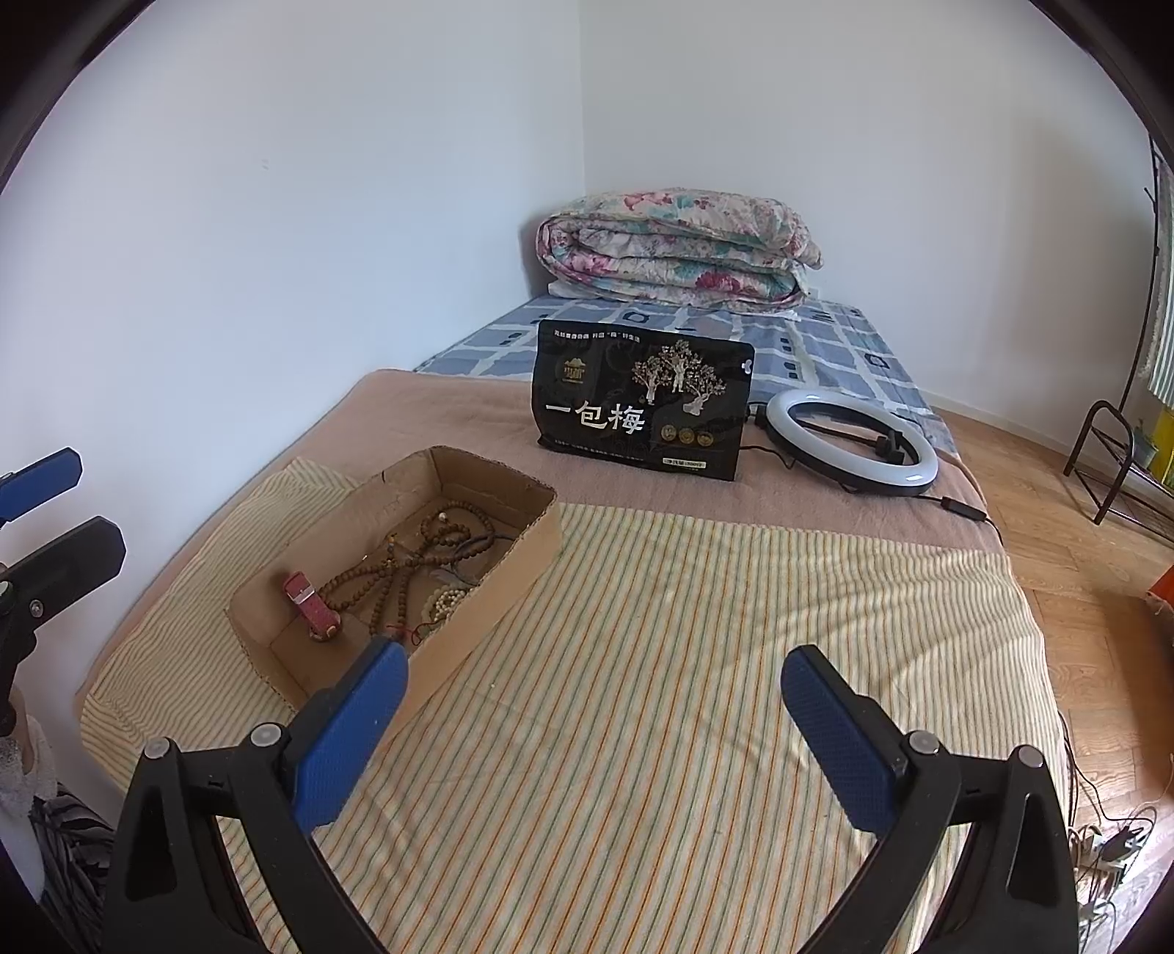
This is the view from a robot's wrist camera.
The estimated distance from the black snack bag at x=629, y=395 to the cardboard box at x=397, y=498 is 26.2 cm.
